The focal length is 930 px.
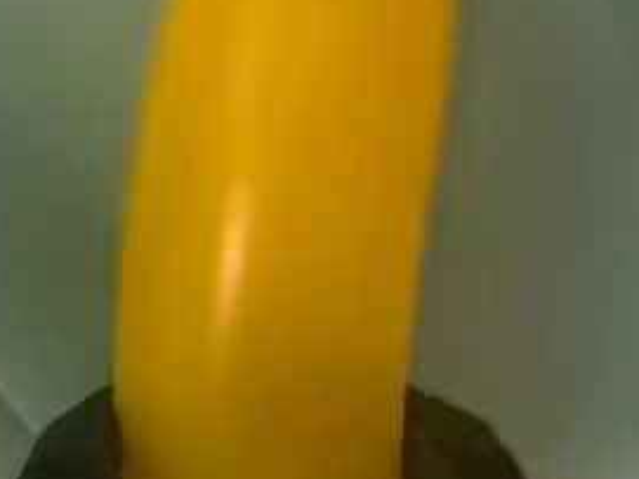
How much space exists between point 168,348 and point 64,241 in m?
0.031

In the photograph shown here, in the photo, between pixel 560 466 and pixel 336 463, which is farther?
pixel 560 466

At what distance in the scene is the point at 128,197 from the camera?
129mm

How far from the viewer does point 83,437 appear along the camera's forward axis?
0.107m

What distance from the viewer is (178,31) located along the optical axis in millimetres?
120

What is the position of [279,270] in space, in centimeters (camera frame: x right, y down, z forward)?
(-0.5, 0.4, 10.5)

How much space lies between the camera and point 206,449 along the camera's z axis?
0.108 metres

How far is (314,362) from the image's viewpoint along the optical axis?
108mm

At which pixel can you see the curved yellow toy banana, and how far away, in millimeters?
(272,244), 105 millimeters

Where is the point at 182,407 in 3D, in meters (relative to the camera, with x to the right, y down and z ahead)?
(-0.016, 0.020, 0.108)

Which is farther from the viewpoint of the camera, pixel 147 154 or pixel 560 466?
pixel 560 466

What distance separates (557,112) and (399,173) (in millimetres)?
45

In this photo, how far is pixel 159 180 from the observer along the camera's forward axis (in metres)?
0.110

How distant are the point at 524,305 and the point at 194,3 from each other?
75mm

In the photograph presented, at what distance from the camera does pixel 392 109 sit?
108mm

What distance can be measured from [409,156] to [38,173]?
0.166 ft

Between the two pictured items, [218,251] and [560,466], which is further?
[560,466]

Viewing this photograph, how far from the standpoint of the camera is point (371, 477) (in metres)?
0.114
